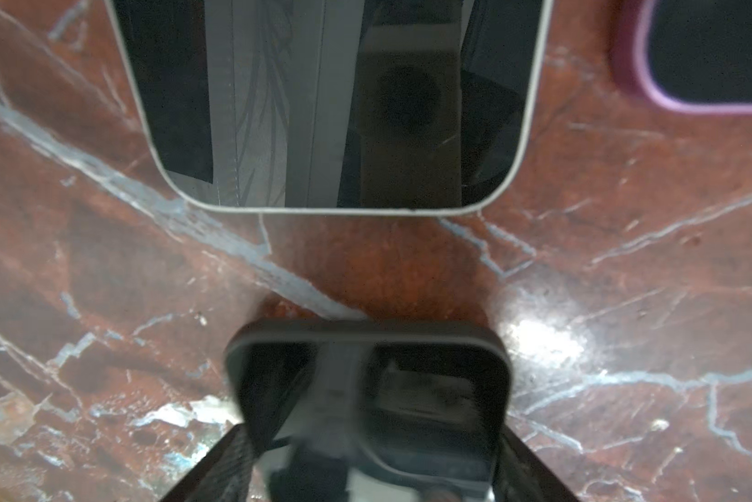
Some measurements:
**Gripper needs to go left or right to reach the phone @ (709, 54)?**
right

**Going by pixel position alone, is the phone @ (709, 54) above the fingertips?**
yes

